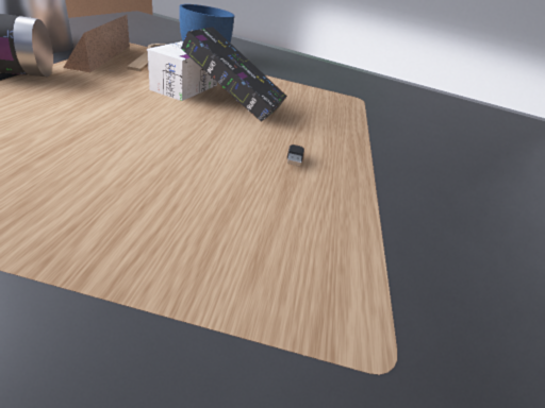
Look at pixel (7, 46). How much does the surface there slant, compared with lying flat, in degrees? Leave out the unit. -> 76
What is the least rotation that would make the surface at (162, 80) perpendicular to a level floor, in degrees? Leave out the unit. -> 0
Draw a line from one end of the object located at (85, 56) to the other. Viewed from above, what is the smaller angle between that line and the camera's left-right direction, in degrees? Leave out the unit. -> 89
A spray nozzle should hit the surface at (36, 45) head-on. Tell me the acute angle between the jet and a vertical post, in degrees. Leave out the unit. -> 90
